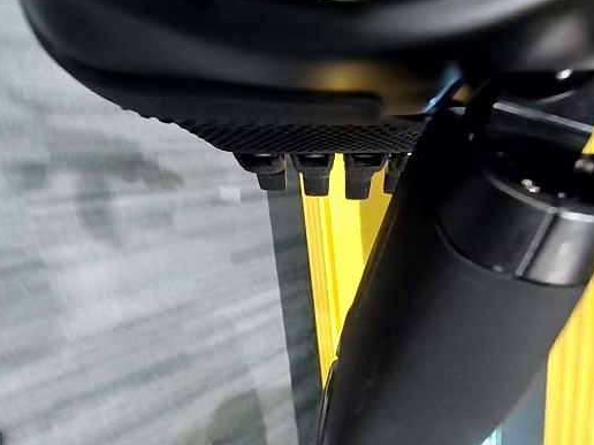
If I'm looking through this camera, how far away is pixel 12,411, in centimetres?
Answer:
54.4
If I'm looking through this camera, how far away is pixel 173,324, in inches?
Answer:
26.1
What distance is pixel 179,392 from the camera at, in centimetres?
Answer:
67.8
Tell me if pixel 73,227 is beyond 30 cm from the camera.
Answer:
yep
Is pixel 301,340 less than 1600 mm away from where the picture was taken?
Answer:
yep
